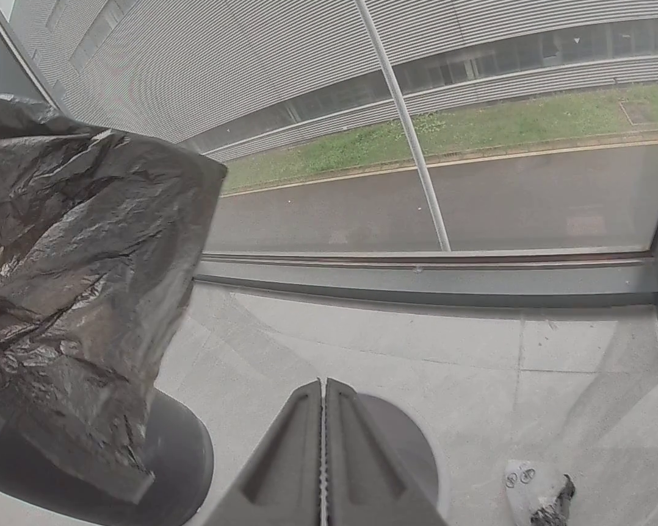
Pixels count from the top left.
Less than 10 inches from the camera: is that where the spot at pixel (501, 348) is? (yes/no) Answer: No.
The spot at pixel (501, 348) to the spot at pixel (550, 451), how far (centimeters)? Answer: roughly 19.6 centimeters
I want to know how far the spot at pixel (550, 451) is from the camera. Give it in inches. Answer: The camera is 15.6 inches from the spot at pixel (550, 451).
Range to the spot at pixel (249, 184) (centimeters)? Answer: It's about 69.9 centimeters away.
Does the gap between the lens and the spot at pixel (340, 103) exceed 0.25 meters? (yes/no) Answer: Yes.
